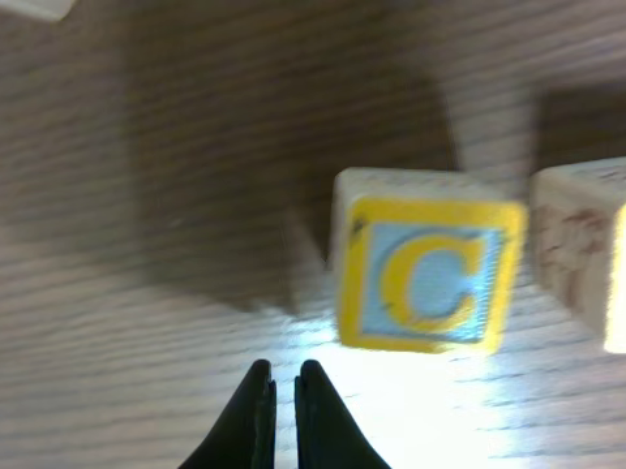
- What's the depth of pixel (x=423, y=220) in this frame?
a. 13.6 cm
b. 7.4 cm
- b. 7.4 cm
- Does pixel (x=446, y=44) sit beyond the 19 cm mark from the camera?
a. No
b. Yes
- a. No
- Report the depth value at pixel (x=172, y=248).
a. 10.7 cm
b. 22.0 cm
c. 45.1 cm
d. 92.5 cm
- a. 10.7 cm
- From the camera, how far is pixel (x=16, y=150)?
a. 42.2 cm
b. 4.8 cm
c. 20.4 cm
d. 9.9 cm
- d. 9.9 cm
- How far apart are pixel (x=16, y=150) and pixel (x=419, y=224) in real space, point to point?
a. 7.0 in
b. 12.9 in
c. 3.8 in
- c. 3.8 in
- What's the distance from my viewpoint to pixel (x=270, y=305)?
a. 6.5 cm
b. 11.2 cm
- b. 11.2 cm
